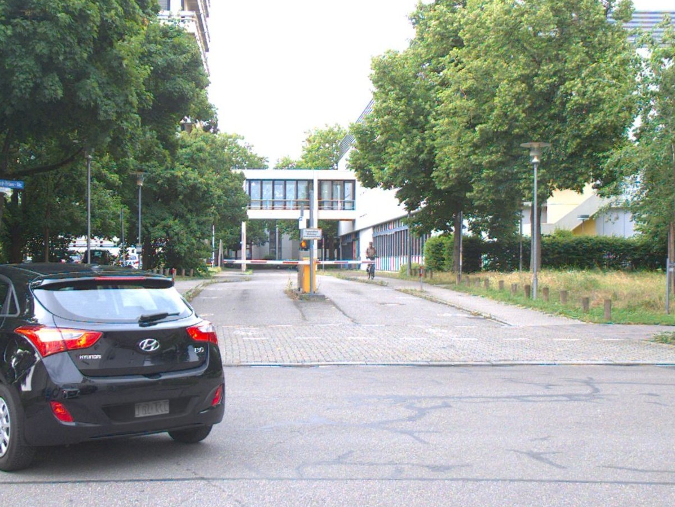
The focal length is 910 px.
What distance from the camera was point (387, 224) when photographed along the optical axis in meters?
76.0

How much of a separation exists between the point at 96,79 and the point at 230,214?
34740mm

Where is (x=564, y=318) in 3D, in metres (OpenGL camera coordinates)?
(5.27, -1.43, -21.64)

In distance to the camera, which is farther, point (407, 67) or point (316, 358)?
point (407, 67)

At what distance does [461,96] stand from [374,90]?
17.0 feet

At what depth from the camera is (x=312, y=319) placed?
20.9m

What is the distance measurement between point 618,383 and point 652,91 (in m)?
14.3

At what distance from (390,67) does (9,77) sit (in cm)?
2312

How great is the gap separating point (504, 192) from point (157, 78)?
14363 millimetres

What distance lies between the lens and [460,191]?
40134 mm

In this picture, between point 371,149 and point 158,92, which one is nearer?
point 158,92

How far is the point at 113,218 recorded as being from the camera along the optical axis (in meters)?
43.3

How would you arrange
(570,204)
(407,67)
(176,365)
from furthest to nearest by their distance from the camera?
1. (570,204)
2. (407,67)
3. (176,365)

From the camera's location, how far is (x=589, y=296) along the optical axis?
2244 cm

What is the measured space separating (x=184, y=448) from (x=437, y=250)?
45034 millimetres

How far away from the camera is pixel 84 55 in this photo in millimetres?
19385

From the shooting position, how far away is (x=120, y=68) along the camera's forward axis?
2034 centimetres

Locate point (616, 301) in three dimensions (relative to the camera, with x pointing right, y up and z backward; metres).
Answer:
(7.01, -1.16, -23.57)

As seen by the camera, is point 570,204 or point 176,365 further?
point 570,204

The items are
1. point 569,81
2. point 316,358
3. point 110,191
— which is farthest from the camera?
point 110,191

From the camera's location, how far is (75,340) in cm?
623

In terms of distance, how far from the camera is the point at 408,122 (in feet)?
133

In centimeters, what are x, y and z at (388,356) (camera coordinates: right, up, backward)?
(83, -161, -1503)
